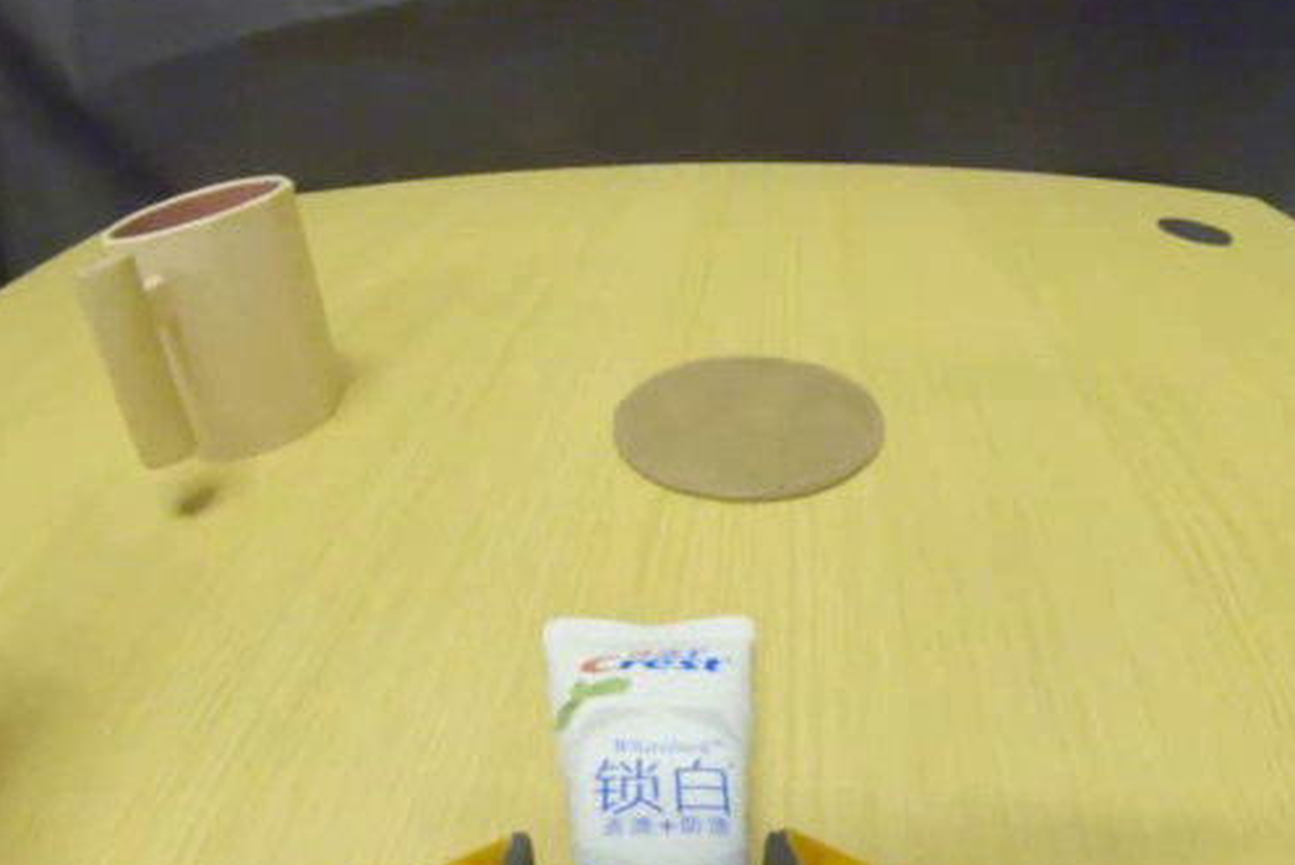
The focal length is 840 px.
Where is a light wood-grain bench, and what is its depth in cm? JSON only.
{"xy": [1207, 620], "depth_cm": 20.0}
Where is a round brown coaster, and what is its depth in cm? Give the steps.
Location: (748, 427)
Edge pixels: (614, 429), (883, 429)
Span in pixels = 883 - 614 = 269 px
Real span ~ 9.6 cm
Depth = focal length * real span / span in pixels = 840 * 9.6 / 269 = 30.0 cm
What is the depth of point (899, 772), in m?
0.173
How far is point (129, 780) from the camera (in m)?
0.176
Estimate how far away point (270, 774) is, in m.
0.180
